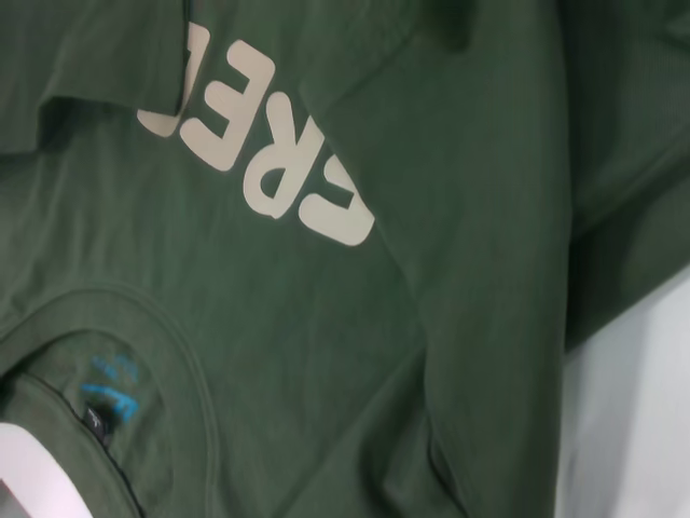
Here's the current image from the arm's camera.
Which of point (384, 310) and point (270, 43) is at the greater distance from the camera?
point (270, 43)
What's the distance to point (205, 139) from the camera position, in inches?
11.9
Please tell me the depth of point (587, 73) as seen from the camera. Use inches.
8.3
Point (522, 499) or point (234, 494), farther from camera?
point (234, 494)
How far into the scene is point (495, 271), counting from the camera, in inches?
8.4
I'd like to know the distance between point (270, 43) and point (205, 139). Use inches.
2.1
